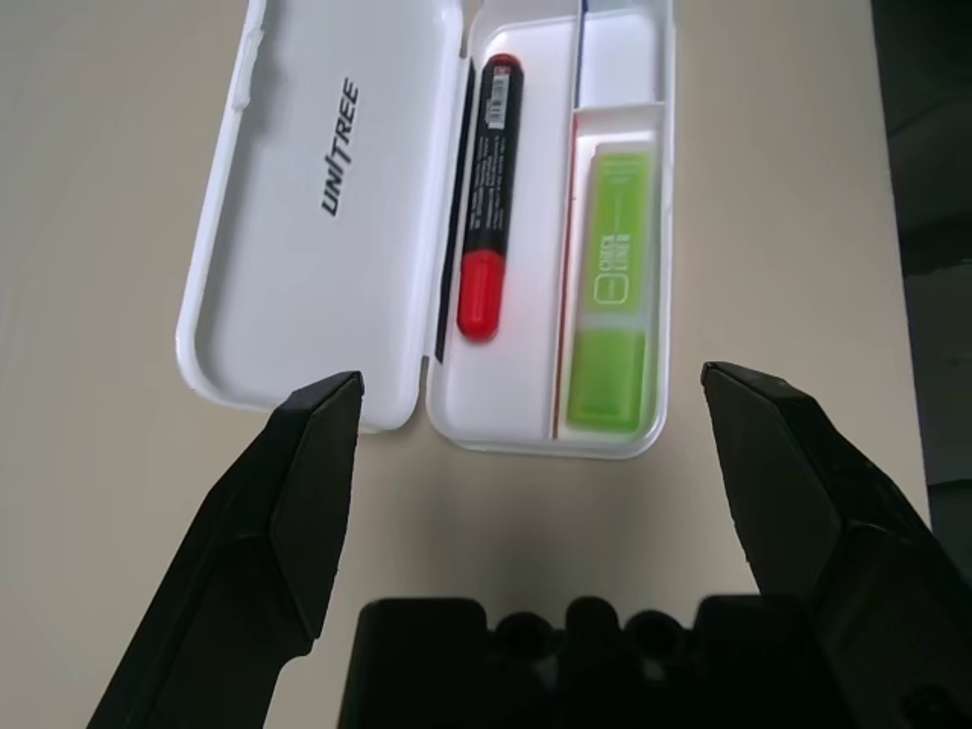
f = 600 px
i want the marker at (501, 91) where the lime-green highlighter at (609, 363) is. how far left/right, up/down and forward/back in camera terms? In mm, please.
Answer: right: 38, down: 114, back: 32
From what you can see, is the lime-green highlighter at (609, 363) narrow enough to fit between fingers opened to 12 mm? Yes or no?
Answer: no
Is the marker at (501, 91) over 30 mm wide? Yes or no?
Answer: no
